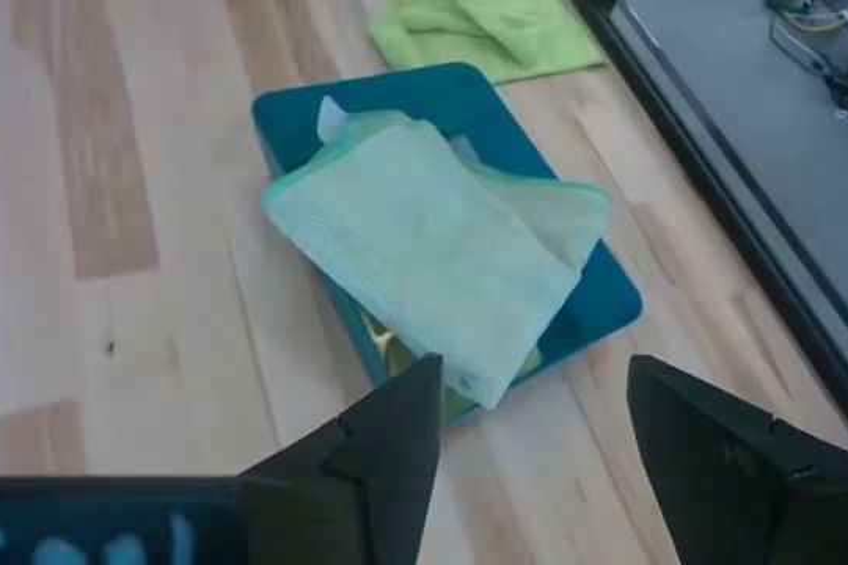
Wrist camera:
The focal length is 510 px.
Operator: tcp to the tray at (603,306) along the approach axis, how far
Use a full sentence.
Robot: The approach-axis offset between the TCP and the tray at (603,306) is 25.5 cm.
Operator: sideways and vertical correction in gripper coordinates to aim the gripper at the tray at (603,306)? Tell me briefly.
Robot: The gripper should go 7.2 cm right and 9.3 cm down.
